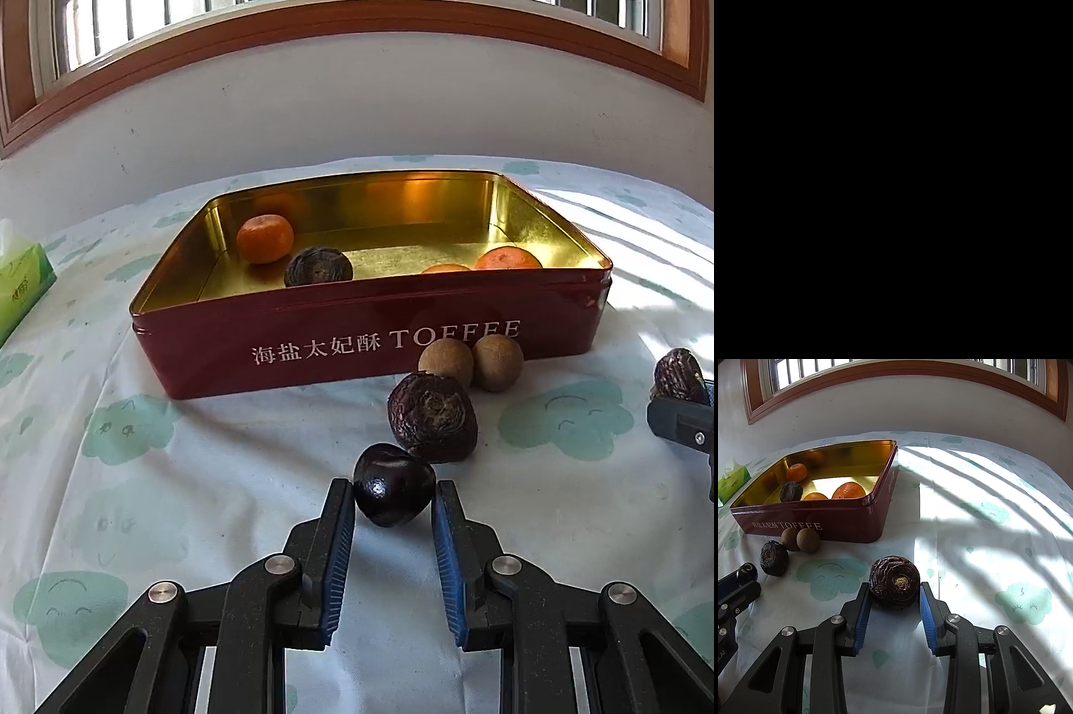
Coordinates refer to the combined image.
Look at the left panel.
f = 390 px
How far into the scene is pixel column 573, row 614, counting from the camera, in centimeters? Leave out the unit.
5.5
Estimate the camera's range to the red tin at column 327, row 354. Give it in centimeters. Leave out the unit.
17.0
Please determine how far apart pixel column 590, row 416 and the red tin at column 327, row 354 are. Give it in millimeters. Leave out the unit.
123
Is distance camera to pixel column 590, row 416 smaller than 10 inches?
Yes.
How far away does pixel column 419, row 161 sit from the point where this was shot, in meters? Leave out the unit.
0.486
